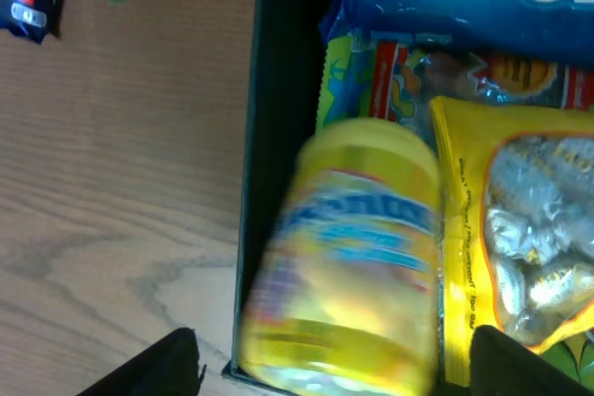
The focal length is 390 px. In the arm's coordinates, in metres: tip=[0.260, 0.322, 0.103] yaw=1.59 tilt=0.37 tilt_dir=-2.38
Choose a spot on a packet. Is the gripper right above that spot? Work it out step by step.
Packet: at (28, 17)
Where the gripper would land: (345, 325)
Error right in the image: about -0.199 m
Error up in the image: about 0.123 m
Image right, in the arm's axes = (cos(yaw), sin(yaw)) = (cos(1.59), sin(1.59)) = (-0.019, 1.000)
Image up, in the arm's axes = (-sin(yaw), cos(yaw)) = (-1.000, -0.019)
Move = error right * image right + error up * image up = -0.199 * (-0.019, 1.000) + 0.123 * (-1.000, -0.019) = (-0.119, -0.201) m
Goal = tip + move = (0.260, 0.322) + (-0.119, -0.201) = (0.141, 0.121) m
Length of the move = sqrt((-0.119)^2 + (-0.201)^2) = 0.234 m
Lined up (within 0.02 m)? 0.234 >= 0.02, so no
